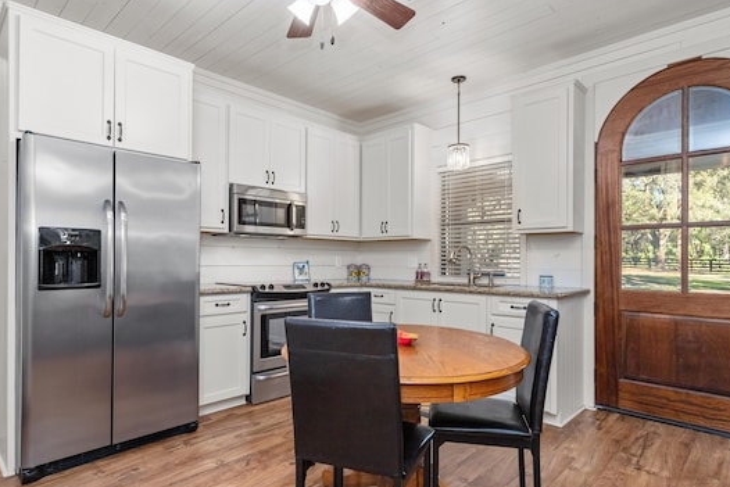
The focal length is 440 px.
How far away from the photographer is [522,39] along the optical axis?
3332mm

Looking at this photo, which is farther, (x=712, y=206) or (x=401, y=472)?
(x=712, y=206)

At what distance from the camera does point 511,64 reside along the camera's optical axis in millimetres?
3740

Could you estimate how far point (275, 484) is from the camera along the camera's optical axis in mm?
2198

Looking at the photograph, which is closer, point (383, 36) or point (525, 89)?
point (383, 36)

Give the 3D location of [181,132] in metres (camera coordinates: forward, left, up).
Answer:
(2.92, 1.24, 0.74)

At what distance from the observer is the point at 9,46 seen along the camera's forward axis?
232 cm

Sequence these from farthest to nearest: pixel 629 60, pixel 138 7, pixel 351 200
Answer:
1. pixel 351 200
2. pixel 629 60
3. pixel 138 7

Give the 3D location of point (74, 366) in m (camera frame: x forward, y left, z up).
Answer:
(2.33, 1.61, -0.68)

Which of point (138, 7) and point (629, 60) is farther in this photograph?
point (629, 60)

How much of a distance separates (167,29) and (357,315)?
2449 millimetres

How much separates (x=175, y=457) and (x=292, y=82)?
3.22m

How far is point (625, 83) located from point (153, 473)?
13.6 feet

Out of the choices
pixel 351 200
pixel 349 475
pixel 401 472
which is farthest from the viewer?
pixel 351 200

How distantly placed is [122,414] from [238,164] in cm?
208

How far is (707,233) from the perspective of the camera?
3060 mm

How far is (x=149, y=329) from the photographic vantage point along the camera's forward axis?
2.62 meters

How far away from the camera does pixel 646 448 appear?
8.85 ft

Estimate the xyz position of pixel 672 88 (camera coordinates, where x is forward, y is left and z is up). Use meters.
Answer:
(3.22, -2.18, 1.10)

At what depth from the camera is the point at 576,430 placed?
299 centimetres

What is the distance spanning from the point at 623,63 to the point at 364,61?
6.54 ft

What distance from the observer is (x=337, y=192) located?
4521mm

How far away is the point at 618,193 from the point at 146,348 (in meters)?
3.53
